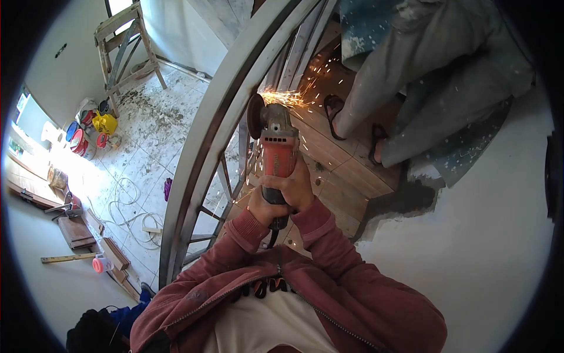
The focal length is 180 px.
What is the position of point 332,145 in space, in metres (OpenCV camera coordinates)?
(0.235, -0.153, 0.844)

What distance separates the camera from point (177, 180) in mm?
267

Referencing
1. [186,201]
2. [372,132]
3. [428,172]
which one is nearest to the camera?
[186,201]

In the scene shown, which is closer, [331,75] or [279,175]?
[279,175]

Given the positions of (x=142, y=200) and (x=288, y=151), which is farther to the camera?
(x=142, y=200)

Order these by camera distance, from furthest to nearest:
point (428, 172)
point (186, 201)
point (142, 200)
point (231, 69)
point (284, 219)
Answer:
point (142, 200)
point (428, 172)
point (284, 219)
point (186, 201)
point (231, 69)

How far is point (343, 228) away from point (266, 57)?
92.7 centimetres

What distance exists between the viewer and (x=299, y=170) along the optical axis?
0.330 metres

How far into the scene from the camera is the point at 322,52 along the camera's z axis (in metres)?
0.809

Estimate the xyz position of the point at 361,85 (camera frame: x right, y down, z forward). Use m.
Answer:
(0.239, -0.285, 0.472)

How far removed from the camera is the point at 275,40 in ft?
0.872

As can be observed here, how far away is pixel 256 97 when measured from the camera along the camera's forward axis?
1.038 feet

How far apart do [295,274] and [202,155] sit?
0.237 meters

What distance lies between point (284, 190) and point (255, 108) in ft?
0.520

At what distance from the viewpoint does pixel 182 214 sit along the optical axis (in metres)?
0.304

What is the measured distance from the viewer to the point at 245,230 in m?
0.320

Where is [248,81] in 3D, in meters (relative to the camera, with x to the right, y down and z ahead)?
(-0.066, -0.179, 0.301)

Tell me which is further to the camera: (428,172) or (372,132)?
(372,132)

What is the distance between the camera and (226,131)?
336 millimetres

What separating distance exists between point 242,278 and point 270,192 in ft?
0.540

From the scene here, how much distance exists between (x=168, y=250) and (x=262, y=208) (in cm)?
25.5

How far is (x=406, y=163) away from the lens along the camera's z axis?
2.746 feet

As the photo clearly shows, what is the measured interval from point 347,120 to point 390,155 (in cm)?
27.6
